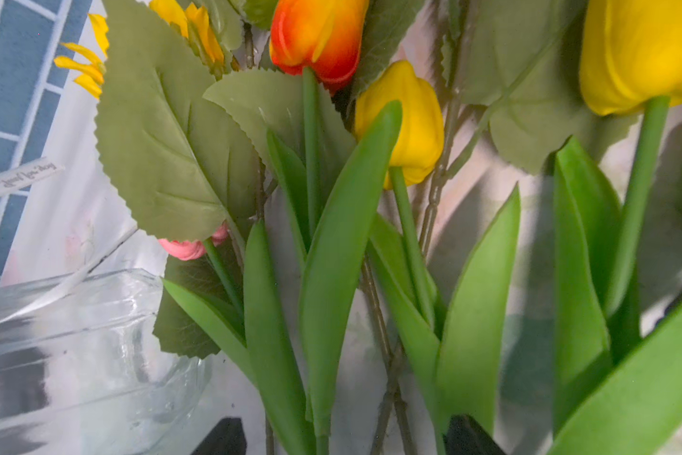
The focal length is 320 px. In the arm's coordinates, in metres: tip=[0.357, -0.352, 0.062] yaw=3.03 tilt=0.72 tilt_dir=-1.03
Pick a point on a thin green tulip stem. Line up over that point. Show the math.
Thin green tulip stem: at (658, 105)
Spot straight below the gripper: (396, 373)
Gap right in the picture ≈ 0.080 m
Gap up in the picture ≈ 0.081 m
Picture right, in the arm's axes = (cos(yaw), sin(yaw)) = (cos(3.03), sin(3.03)) = (-0.994, 0.111)
Picture up, in the arm's axes = (-sin(yaw), cos(yaw)) = (-0.111, -0.994)
Move = gap right * picture right + gap up * picture up = 0.080 * (-0.994, 0.111) + 0.081 * (-0.111, -0.994) = (-0.089, -0.072) m
Goal = tip + move = (0.357, -0.352) + (-0.089, -0.072) = (0.268, -0.424) m
Distance to move = sqrt((-0.089)^2 + (-0.072)^2) = 0.114 m
Lined up already (within 0.02 m)? 0.114 >= 0.02, so no
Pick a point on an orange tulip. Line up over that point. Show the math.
Orange tulip: at (321, 10)
Spot straight below the gripper: (396, 373)
Gap right in the picture ≈ -0.004 m
Gap up in the picture ≈ 0.116 m
Picture right, in the arm's axes = (cos(yaw), sin(yaw)) = (cos(3.03), sin(3.03)) = (-0.994, 0.111)
Picture up, in the arm's axes = (-sin(yaw), cos(yaw)) = (-0.111, -0.994)
Move = gap right * picture right + gap up * picture up = -0.004 * (-0.994, 0.111) + 0.116 * (-0.111, -0.994) = (-0.009, -0.116) m
Goal = tip + move = (0.357, -0.352) + (-0.009, -0.116) = (0.348, -0.468) m
Distance to move = sqrt((-0.009)^2 + (-0.116)^2) = 0.116 m
Lined up already (within 0.02 m)? 0.116 >= 0.02, so no
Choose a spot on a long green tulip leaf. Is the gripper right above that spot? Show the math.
Long green tulip leaf: at (639, 406)
Spot straight below the gripper: (396, 373)
Gap right in the picture ≈ 0.074 m
Gap up in the picture ≈ 0.008 m (as if seen from straight overhead; perspective puts the point's pixel below the landing spot)
Picture right, in the arm's axes = (cos(yaw), sin(yaw)) = (cos(3.03), sin(3.03)) = (-0.994, 0.111)
Picture up, in the arm's axes = (-sin(yaw), cos(yaw)) = (-0.111, -0.994)
Move = gap right * picture right + gap up * picture up = 0.074 * (-0.994, 0.111) + 0.008 * (-0.111, -0.994) = (-0.074, 0.000) m
Goal = tip + move = (0.357, -0.352) + (-0.074, 0.000) = (0.283, -0.352) m
Distance to move = sqrt((-0.074)^2 + 0.000^2) = 0.074 m
Lined up (within 0.02 m)? 0.074 >= 0.02, so no
